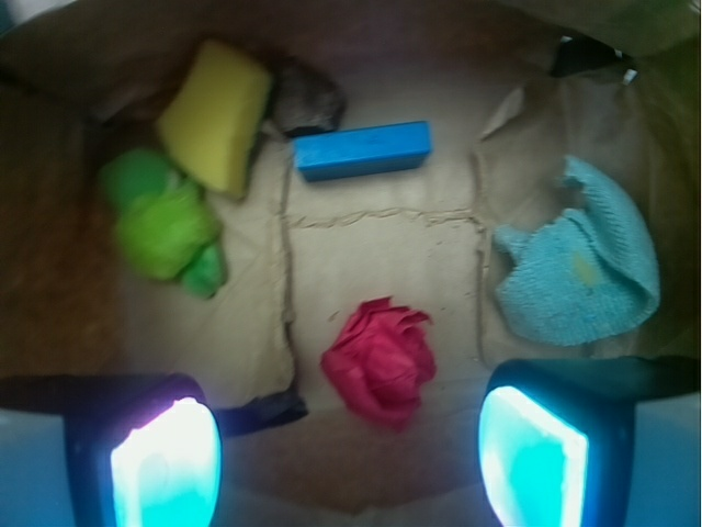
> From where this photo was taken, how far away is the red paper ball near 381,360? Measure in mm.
146 mm.
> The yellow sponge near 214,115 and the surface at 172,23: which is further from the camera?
The yellow sponge near 214,115.
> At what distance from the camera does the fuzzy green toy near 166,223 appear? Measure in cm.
15.8 cm.
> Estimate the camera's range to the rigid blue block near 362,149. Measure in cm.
15.6 cm.
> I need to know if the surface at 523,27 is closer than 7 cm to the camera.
No.
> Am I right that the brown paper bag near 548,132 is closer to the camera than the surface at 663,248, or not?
No.
